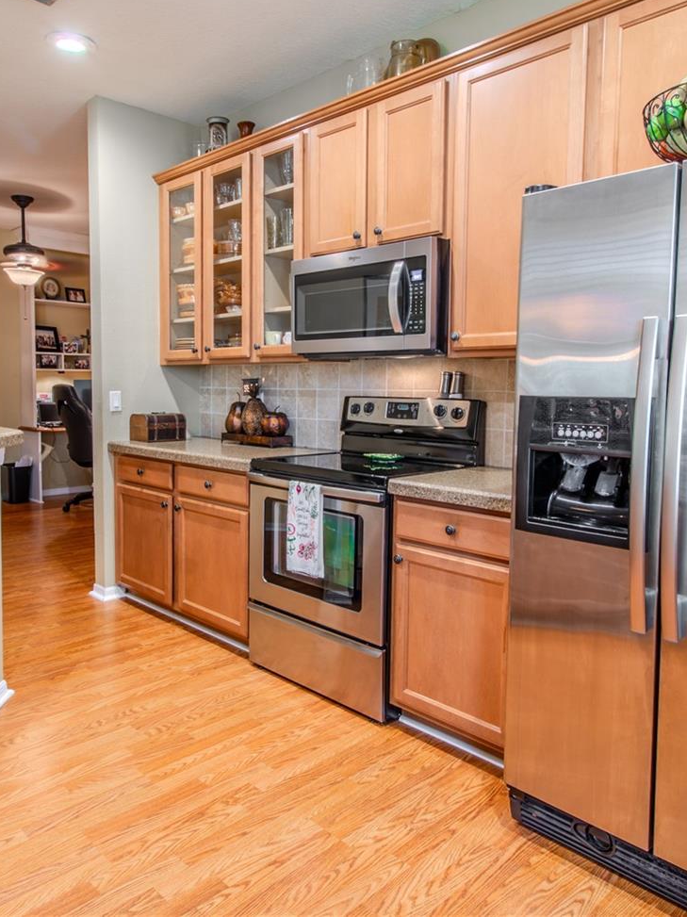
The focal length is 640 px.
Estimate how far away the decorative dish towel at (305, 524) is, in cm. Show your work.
Opposite edges: (305, 482), (305, 577)
Physical size ≈ 37.9 cm
Size in the image = 577 - 482 = 95 px
Depth = focal length · physical size / size in the image = 640 · 37.9 / 95 = 255.3 cm
